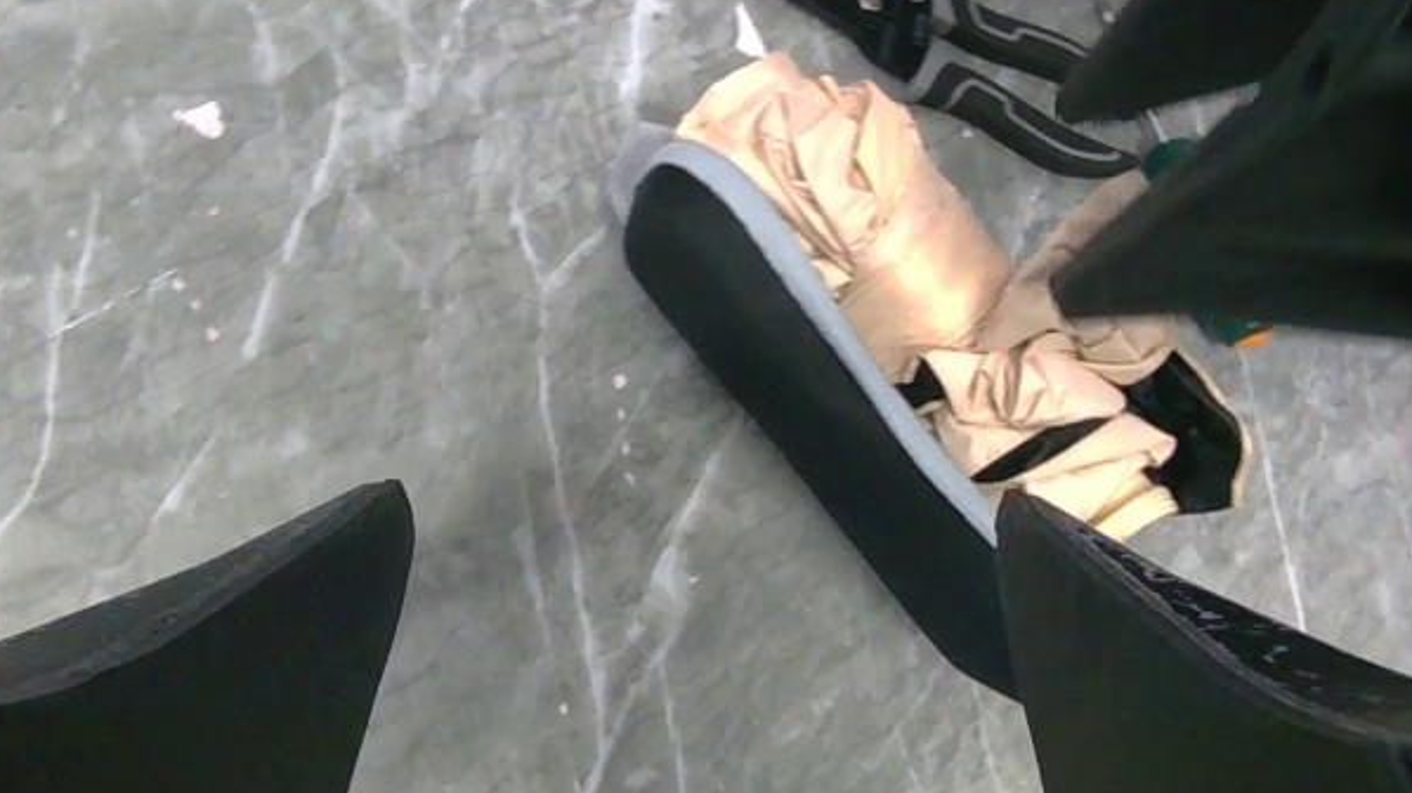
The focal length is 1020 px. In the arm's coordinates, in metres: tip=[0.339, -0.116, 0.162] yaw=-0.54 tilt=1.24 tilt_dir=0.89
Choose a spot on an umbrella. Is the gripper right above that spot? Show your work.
Umbrella: pixel (900, 232)
Going straight down, the gripper lands at: (516, 613)
Gap right in the image ≈ 0.089 m
Gap up in the image ≈ 0.104 m
Image right, in the arm's axes = (cos(yaw), sin(yaw)) = (cos(-0.54), sin(-0.54)) = (0.858, -0.514)
Image up, in the arm's axes = (-sin(yaw), cos(yaw)) = (0.514, 0.858)
Move = gap right · image right + gap up · image up = 0.089 · (0.858, -0.514) + 0.104 · (0.514, 0.858) = (0.130, 0.043) m
Goal = tip + move = (0.339, -0.116) + (0.130, 0.043) = (0.469, -0.073) m
Distance to move = √(0.130² + 0.043²) = 0.137 m
Lined up (within 0.02 m)? 0.137 ≥ 0.02, so no
